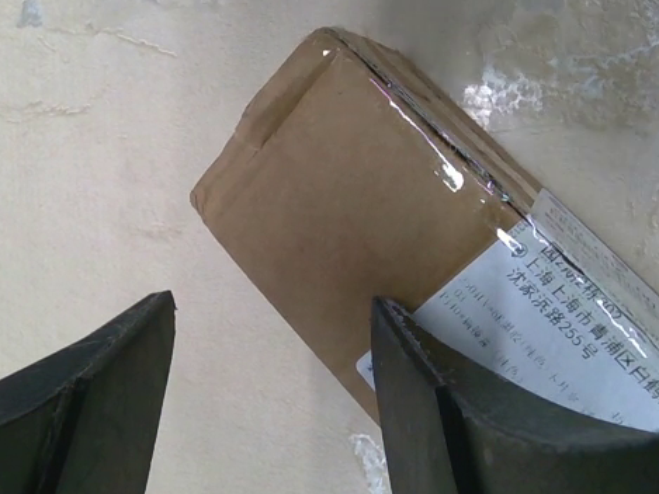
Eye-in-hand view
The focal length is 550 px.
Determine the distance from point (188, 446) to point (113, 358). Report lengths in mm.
200
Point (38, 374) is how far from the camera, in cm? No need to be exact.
9
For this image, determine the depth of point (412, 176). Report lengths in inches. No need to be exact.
6
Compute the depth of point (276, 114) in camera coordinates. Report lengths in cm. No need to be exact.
15
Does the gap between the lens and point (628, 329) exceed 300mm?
nope
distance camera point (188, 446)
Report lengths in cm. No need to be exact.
28
